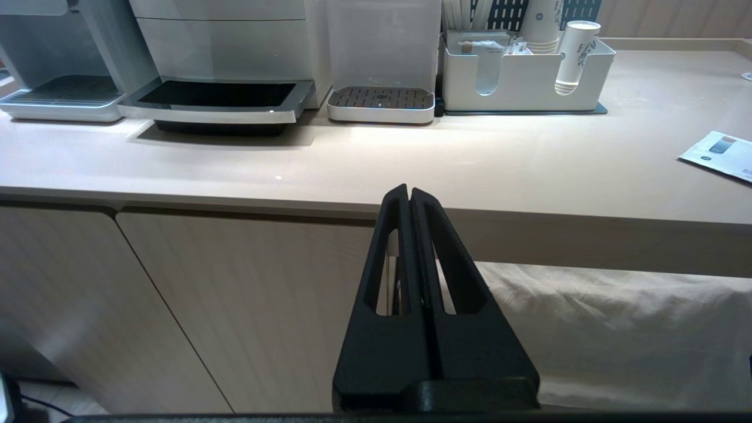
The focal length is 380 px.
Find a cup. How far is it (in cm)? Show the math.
Pixel: (541, 22)
Edges: (522, 23), (559, 28)
Size in the image = √((559 − 522)² + (28 − 23)²) = 37 px
Real size ≈ 6.4 cm
Distance = focal length × real size ÷ size in the image = 380 × 6.4 ÷ 37 = 65.7 cm
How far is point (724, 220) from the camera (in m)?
0.47
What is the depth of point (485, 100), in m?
0.68
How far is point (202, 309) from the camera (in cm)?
69.8
